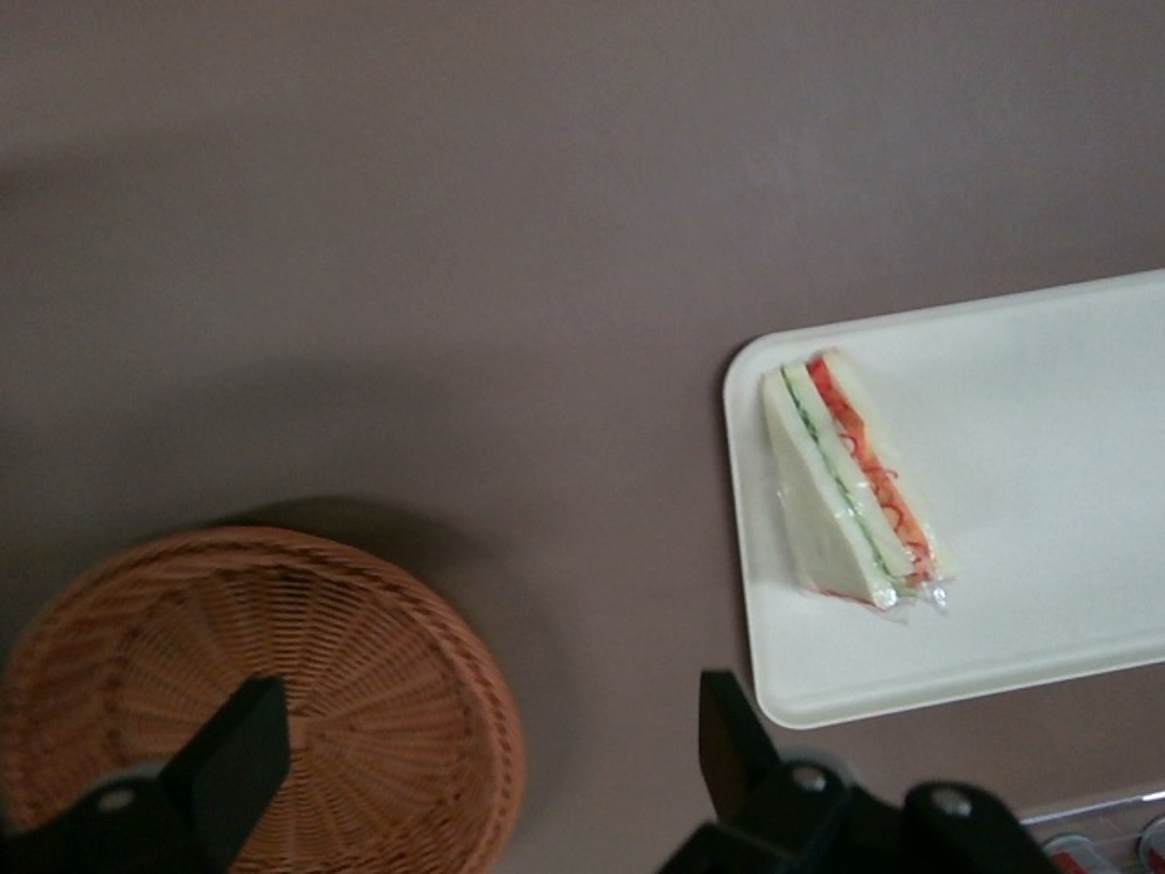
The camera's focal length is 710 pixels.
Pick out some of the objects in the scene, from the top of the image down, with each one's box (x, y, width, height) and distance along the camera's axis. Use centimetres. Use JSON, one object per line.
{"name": "white tray", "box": [724, 271, 441, 457], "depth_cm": 44.1}
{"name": "wrapped sandwich", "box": [763, 350, 187, 260], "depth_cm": 35.9}
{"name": "brown wicker basket", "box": [0, 528, 524, 346], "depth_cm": 45.1}

